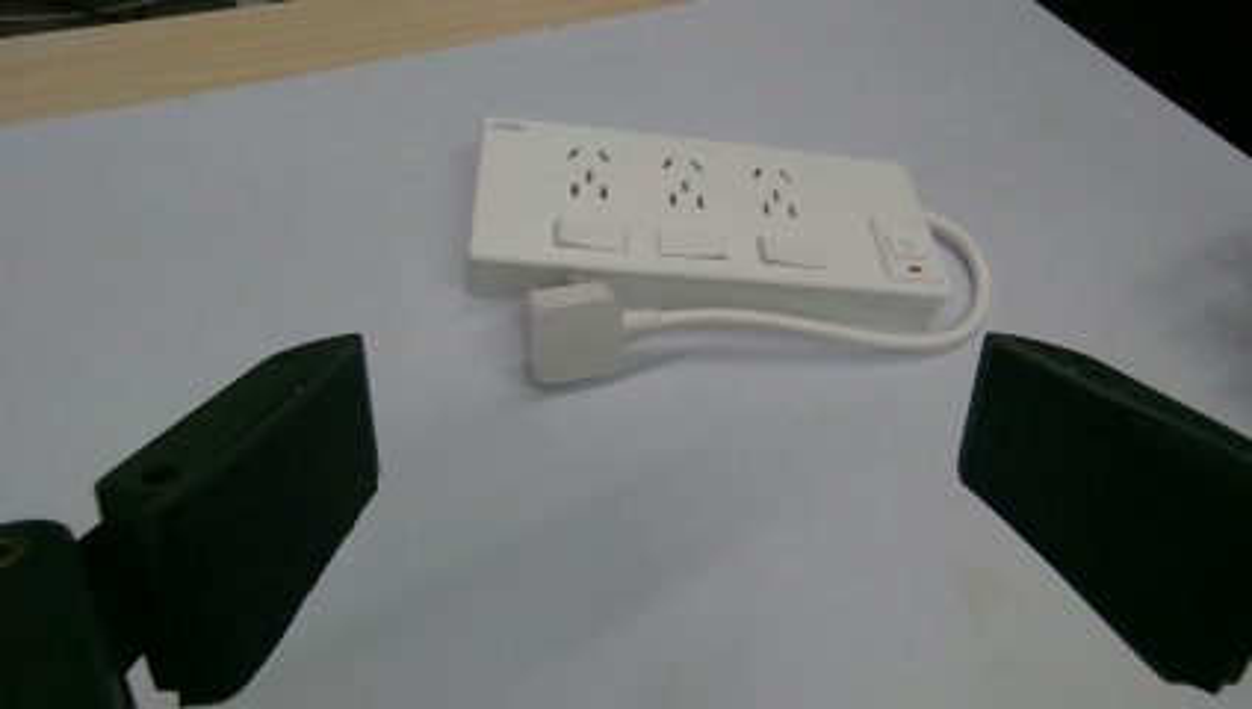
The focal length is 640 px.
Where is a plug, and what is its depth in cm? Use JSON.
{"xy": [577, 332], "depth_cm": 23.9}
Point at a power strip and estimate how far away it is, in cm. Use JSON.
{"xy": [701, 223], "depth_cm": 28.2}
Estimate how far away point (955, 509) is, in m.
0.26
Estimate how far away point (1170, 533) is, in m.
0.07
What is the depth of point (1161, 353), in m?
0.33
